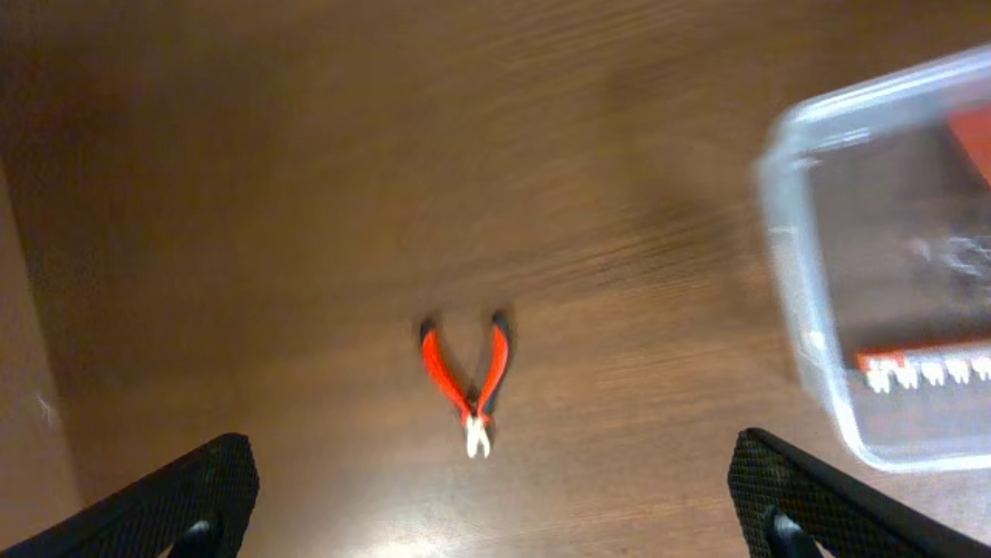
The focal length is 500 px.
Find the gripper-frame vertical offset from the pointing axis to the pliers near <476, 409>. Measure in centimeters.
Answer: It's 18.5 cm down in the gripper's frame.
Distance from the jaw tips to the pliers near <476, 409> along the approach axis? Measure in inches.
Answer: Roughly 9.1 in.
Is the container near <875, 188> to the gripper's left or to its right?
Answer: Pretty sure it's right.
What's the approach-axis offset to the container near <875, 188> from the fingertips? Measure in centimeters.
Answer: Around 24.5 cm forward.
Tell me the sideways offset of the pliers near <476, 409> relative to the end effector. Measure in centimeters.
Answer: Roughly 1.6 cm left for the pliers near <476, 409>.
